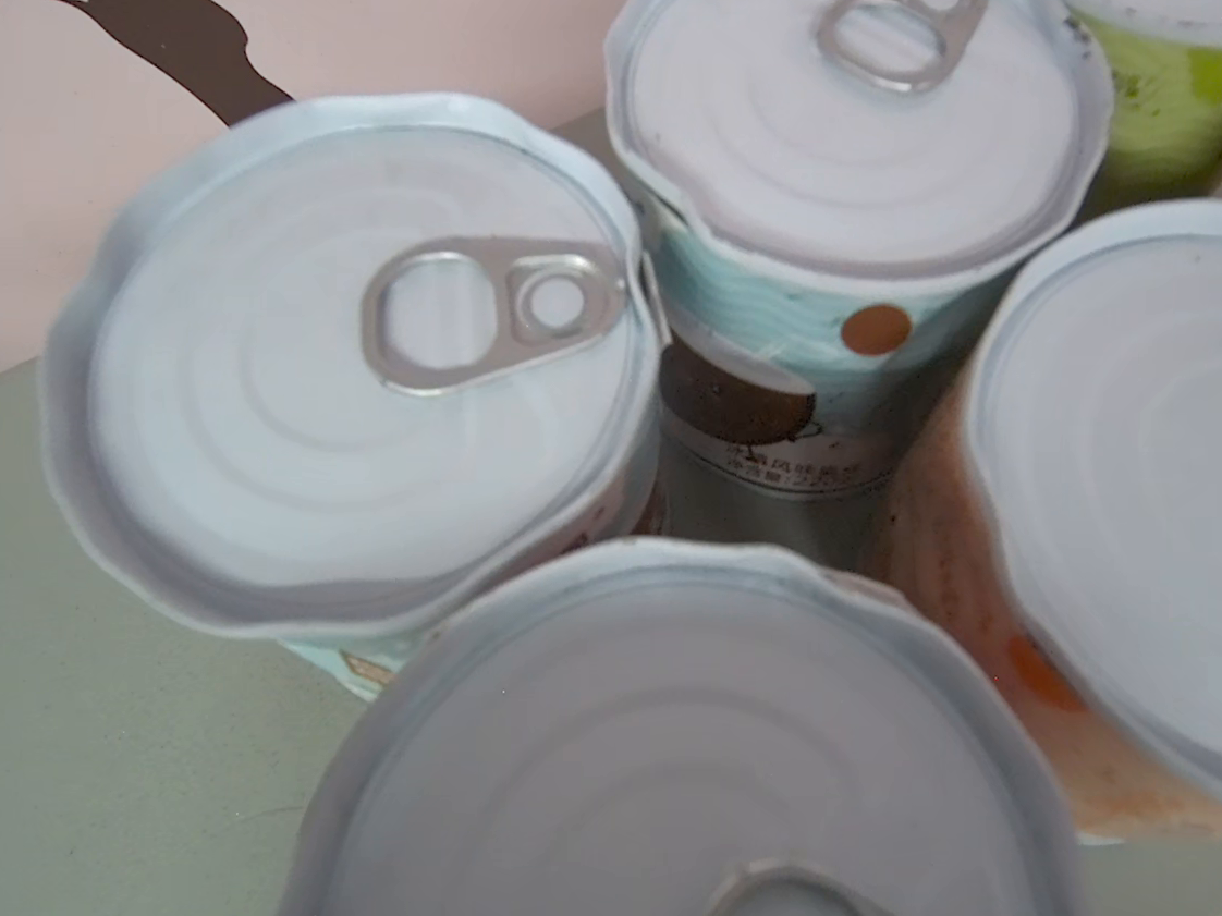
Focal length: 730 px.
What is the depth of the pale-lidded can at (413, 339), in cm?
8.4
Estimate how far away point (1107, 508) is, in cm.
8.4
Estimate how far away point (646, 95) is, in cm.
10.8
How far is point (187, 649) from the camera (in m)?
0.137
